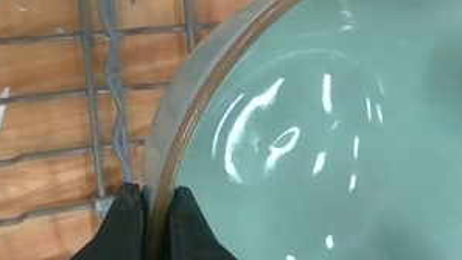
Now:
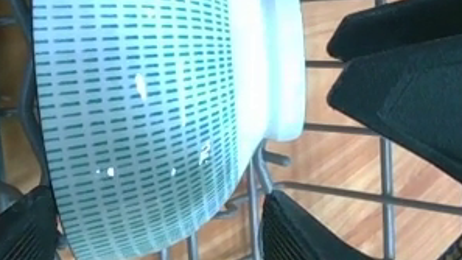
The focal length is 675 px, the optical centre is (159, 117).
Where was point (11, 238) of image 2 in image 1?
on the gripper
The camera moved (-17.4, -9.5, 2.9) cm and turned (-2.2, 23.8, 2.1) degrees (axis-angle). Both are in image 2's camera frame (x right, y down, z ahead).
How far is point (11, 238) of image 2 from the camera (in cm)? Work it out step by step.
In image 1: it moves with the camera, so can't triangulate
Estimated depth ~ 10.9 cm
